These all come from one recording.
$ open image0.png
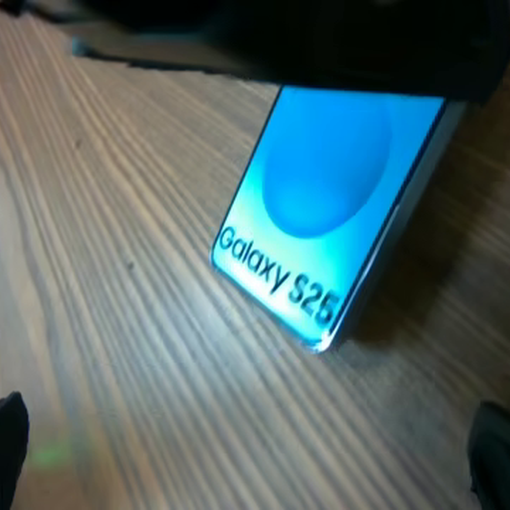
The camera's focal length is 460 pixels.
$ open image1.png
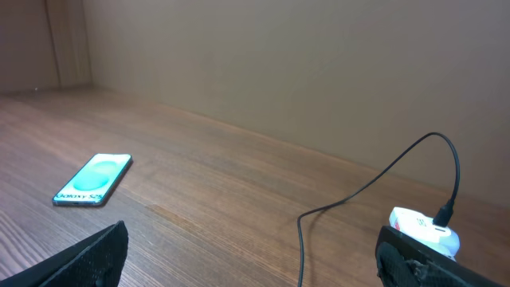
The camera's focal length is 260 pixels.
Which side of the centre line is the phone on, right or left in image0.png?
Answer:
right
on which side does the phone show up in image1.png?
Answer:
left
